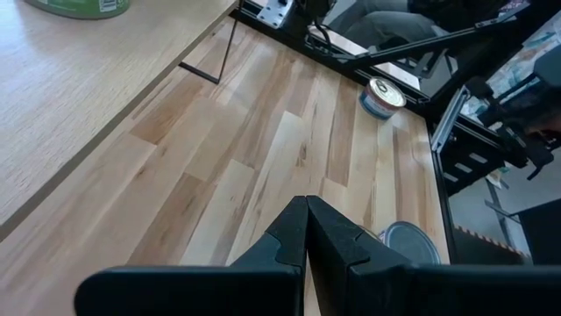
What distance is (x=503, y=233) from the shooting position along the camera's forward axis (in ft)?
6.436

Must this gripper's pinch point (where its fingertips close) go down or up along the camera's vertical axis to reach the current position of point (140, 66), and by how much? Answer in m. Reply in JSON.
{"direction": "up", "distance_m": 0.092}

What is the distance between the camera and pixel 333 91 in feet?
1.920

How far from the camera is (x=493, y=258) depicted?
1735 millimetres

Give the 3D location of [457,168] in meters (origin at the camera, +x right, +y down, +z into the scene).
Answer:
(0.454, 0.020, 0.732)

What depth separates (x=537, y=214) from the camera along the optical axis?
2.015m

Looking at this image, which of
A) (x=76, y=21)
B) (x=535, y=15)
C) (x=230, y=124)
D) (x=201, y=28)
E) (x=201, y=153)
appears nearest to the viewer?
(x=76, y=21)

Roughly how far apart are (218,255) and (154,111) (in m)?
0.214

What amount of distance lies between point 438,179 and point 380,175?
5.76 inches

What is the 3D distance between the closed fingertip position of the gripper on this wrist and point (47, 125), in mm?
166

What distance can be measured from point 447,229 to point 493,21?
384mm

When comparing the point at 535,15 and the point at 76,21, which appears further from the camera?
the point at 535,15

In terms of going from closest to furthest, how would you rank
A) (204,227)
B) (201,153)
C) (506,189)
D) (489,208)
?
(204,227)
(201,153)
(489,208)
(506,189)

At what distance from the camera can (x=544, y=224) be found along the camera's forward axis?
6.329ft

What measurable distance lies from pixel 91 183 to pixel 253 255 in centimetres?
30.6

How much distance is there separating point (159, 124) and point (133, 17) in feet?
0.498

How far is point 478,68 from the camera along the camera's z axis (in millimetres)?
565

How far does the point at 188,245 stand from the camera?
301 mm

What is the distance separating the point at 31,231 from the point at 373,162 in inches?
18.19

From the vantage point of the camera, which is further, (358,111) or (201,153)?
(358,111)

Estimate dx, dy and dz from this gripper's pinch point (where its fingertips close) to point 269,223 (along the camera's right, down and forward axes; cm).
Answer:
(-2.6, 5.9, 24.3)

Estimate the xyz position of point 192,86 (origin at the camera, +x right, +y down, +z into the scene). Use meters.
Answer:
(-0.139, -0.114, 0.438)

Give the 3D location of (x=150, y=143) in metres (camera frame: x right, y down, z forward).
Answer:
(-0.165, -0.021, 0.353)

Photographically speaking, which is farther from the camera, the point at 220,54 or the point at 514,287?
the point at 220,54

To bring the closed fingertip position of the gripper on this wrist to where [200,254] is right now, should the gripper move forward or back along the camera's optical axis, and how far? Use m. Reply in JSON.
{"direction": "forward", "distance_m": 0.190}

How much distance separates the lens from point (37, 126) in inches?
6.49

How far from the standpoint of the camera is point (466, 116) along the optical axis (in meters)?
0.711
